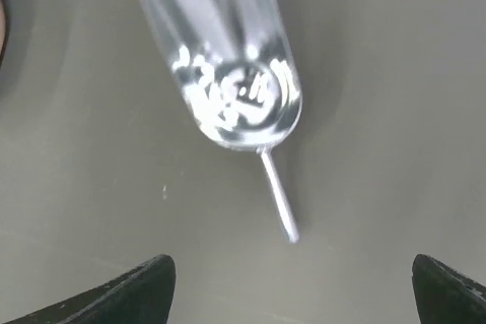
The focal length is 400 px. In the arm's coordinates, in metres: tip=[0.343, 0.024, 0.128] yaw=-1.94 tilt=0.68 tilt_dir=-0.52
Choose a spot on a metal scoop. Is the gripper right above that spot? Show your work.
Metal scoop: pixel (212, 10)
Spot straight below the gripper: (275, 204)
Offset right in the picture: about -0.034 m
Offset up in the picture: about 0.111 m
Picture right, in the arm's axes = (cos(yaw), sin(yaw)) = (cos(-1.94), sin(-1.94)) = (-0.361, -0.933)
Picture up, in the arm's axes = (-sin(yaw), cos(yaw)) = (0.933, -0.361)
Move = offset right * picture right + offset up * picture up = -0.034 * (-0.361, -0.933) + 0.111 * (0.933, -0.361) = (0.116, -0.008) m
Target = tip + move = (0.343, 0.024) + (0.116, -0.008) = (0.459, 0.016) m
Distance to move = sqrt(0.116^2 + (-0.008)^2) = 0.116 m
Lined up (within 0.02 m)? 0.116 >= 0.02, so no
